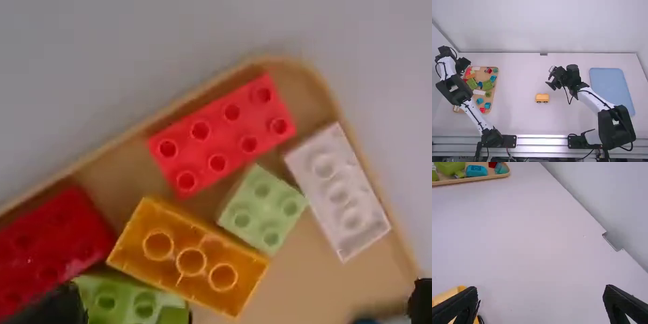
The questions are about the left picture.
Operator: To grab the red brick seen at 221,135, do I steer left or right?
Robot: Left
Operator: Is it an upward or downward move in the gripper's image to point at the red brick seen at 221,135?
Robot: Up
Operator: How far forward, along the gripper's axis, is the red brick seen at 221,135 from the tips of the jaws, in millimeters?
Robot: ~87 mm
